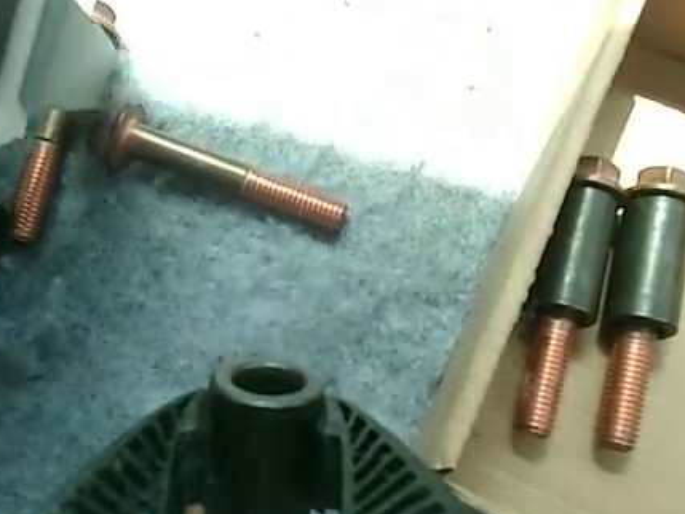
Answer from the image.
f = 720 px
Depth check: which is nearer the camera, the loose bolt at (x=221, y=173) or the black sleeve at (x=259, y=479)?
The black sleeve
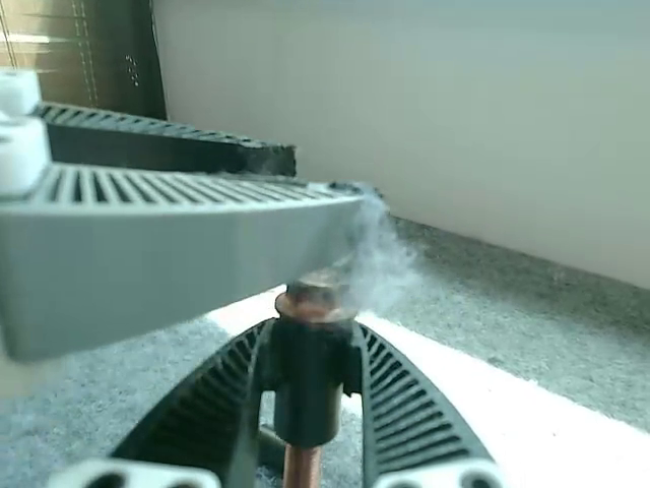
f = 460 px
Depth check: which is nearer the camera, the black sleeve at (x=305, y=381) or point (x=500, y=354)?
The black sleeve at (x=305, y=381)
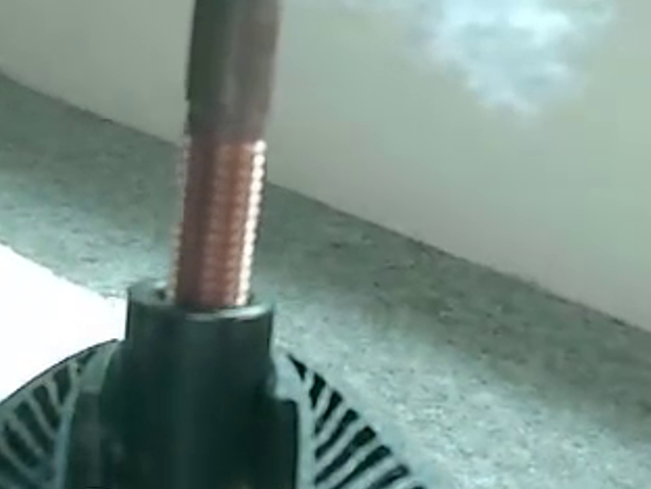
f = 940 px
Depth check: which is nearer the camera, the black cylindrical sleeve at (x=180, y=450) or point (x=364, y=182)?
The black cylindrical sleeve at (x=180, y=450)
